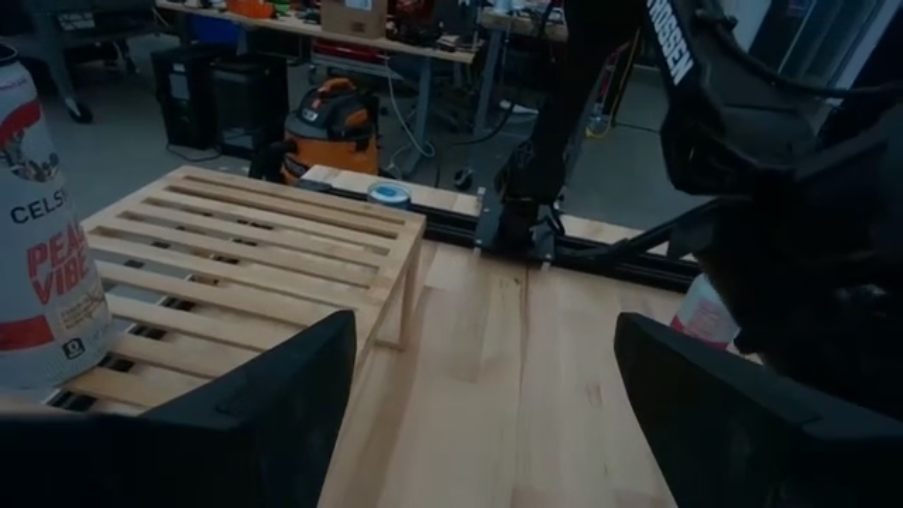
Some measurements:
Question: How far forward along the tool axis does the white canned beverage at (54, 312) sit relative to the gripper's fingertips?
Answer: 95 millimetres along the approach axis.

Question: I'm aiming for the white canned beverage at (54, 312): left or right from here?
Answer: Going by the photo, left.

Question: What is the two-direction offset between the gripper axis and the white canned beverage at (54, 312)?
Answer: It's 200 millimetres to the left and 42 millimetres down in the gripper's frame.

